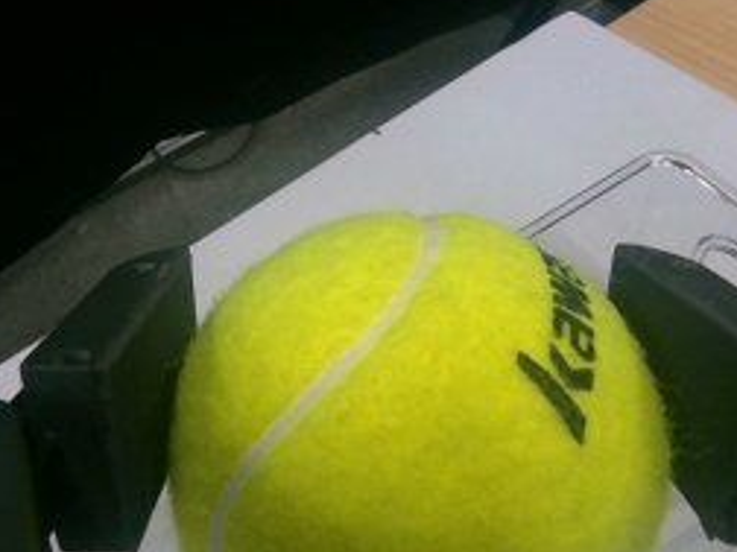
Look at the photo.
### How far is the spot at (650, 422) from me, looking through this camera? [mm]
Approx. 78 millimeters

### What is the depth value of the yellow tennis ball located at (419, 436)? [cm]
Approx. 6.4 centimeters

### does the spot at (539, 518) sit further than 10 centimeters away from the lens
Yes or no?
No

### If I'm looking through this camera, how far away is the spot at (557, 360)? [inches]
Approx. 2.8 inches

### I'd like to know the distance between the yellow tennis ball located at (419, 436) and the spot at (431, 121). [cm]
Approx. 26.9 centimeters

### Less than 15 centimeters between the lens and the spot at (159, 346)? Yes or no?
Yes

